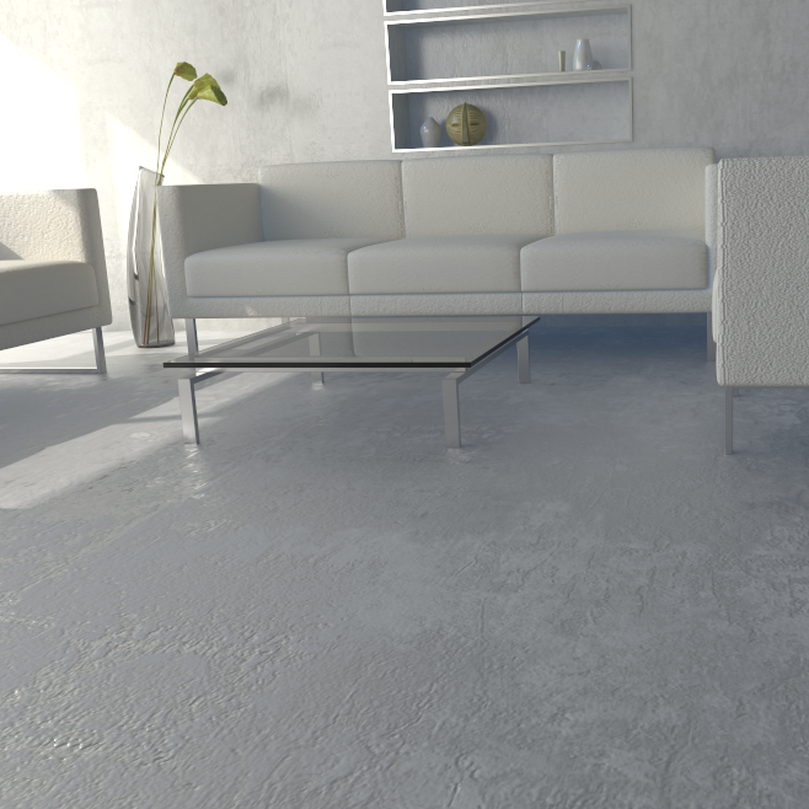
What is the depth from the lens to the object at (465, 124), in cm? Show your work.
Edges: (444, 124), (487, 124)
Physical size across the line of sight ≈ 16.7 cm
Size in pixels = 487 - 444 = 43 px
Focal length ≈ 1090 px
Depth = focal length · physical size / size in pixels = 1090 · 16.7 / 43 = 423.3 cm
